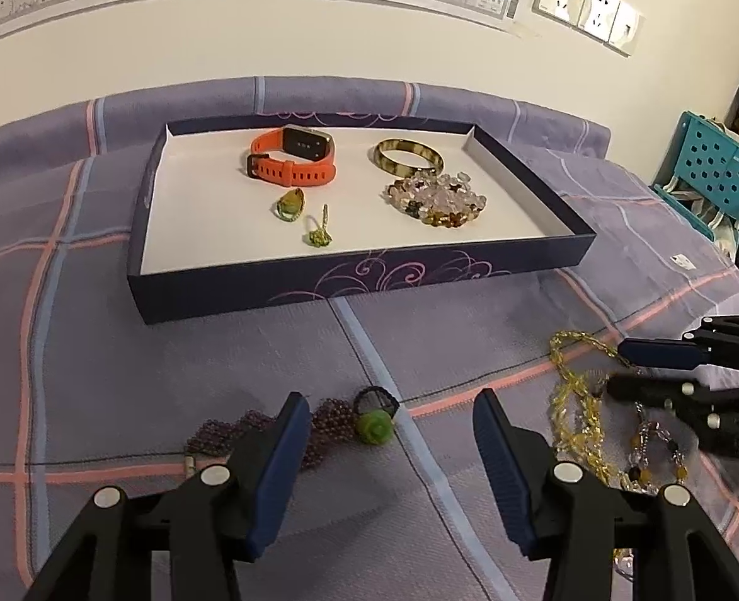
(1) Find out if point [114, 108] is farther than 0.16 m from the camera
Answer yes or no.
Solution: Yes
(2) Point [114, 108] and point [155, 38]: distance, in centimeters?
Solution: 7.7 cm
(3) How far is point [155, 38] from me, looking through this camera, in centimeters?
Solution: 26.2 cm
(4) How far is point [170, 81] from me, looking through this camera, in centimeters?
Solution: 30.0 cm
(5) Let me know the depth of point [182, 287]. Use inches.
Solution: 6.3 in
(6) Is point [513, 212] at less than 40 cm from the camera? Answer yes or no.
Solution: Yes
